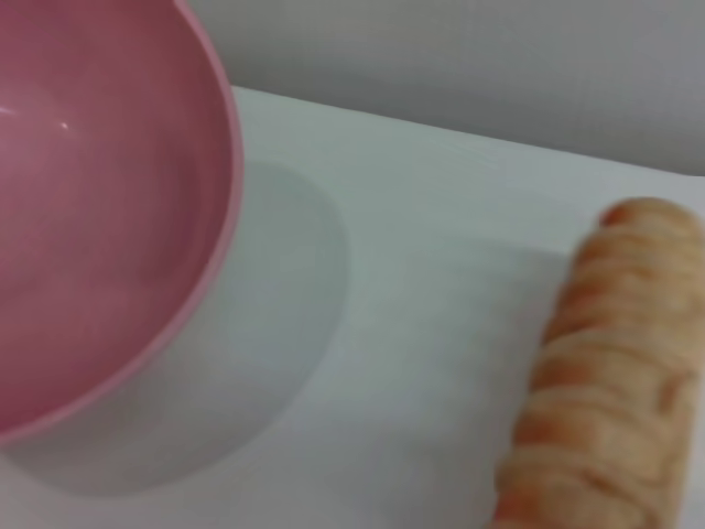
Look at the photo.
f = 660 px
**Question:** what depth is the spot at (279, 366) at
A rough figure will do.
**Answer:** 25 cm

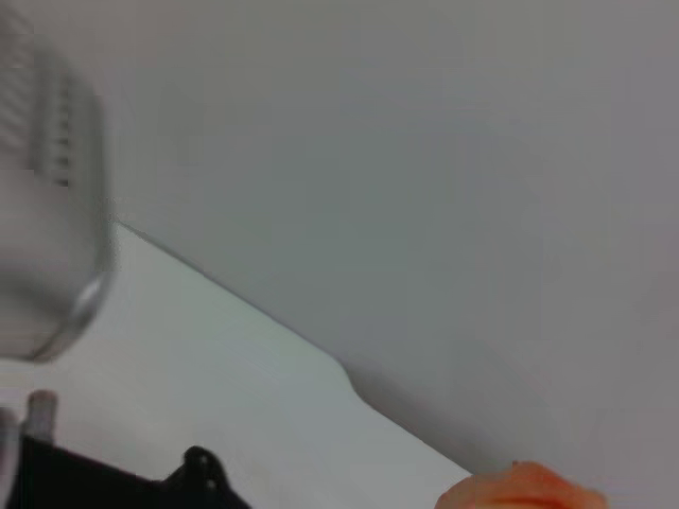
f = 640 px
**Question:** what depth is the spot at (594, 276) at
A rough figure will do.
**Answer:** 39 cm

